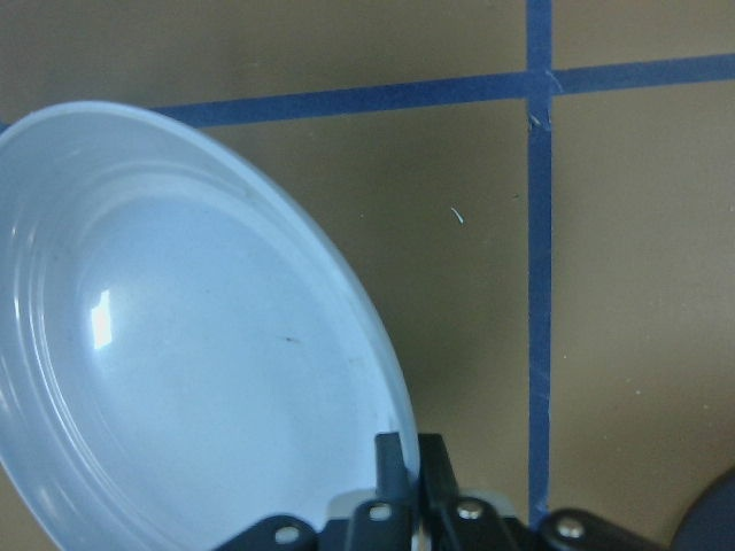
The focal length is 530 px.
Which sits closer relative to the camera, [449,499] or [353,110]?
[449,499]

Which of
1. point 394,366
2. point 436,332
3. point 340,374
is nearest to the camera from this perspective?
point 394,366

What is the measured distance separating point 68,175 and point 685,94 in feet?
0.766

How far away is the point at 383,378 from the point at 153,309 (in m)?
0.099

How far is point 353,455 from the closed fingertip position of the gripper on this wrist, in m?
0.027

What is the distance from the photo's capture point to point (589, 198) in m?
0.229

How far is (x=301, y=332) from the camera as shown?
0.580ft

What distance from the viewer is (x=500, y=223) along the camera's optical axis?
0.234m

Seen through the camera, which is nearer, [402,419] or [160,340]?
[402,419]

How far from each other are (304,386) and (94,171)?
99 mm

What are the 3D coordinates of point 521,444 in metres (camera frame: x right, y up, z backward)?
(0.074, -0.083, -0.260)

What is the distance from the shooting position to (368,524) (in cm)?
11.0

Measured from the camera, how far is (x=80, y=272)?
19.9 centimetres

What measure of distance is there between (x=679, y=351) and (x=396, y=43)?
0.186m

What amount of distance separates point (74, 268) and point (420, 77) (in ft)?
0.506

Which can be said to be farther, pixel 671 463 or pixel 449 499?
pixel 671 463

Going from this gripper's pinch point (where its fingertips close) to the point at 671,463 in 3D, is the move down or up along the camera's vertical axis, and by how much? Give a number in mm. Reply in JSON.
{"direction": "down", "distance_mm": 34}

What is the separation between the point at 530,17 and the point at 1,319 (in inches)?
9.38

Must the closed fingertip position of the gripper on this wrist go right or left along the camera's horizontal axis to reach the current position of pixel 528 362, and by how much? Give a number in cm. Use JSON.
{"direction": "right", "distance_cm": 6.2}

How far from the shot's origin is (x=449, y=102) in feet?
0.728

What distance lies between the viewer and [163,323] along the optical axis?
0.660 ft

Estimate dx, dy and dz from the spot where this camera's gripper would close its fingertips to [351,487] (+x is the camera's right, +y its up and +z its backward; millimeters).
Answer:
(-18, -15, -22)

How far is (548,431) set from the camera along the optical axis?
25.8cm

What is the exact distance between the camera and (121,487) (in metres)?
0.216

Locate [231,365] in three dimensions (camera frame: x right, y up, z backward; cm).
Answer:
(-5.0, -3.3, -19.4)

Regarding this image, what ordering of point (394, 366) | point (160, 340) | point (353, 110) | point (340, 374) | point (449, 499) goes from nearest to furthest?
point (449, 499) < point (394, 366) < point (340, 374) < point (160, 340) < point (353, 110)

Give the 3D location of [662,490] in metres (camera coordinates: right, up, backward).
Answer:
(0.144, -0.106, -0.262)
